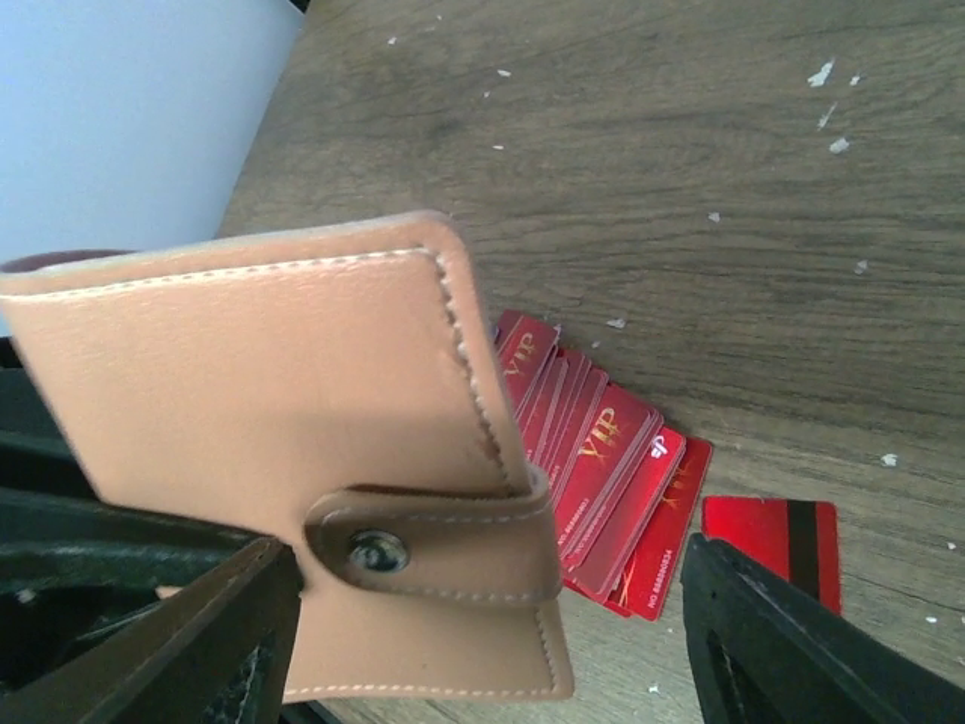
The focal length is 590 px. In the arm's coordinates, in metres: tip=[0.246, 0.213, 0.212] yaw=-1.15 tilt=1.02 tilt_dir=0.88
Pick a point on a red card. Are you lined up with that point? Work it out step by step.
Red card: pixel (649, 573)
Where the gripper would land, going straight down: (489, 574)
Offset right in the picture ≈ -0.049 m (measured in the arm's xy plane; from this camera angle, the point appears right of the landing spot)
Offset up in the picture ≈ 0.018 m
Picture right, in the arm's axes = (cos(yaw), sin(yaw)) = (cos(-1.15), sin(-1.15)) = (0.408, -0.913)
Picture up, in the arm's axes = (-sin(yaw), cos(yaw)) = (0.913, 0.408)
Move = offset right × picture right + offset up × picture up = -0.049 × (0.408, -0.913) + 0.018 × (0.913, 0.408) = (-0.004, 0.052) m
New position = tip + move = (0.246, 0.213) + (-0.004, 0.052) = (0.242, 0.265) m
Length of the move = √((-0.004)² + 0.052²) = 0.052 m
Lined up (within 0.02 m)? 0.052 ≥ 0.02, so no
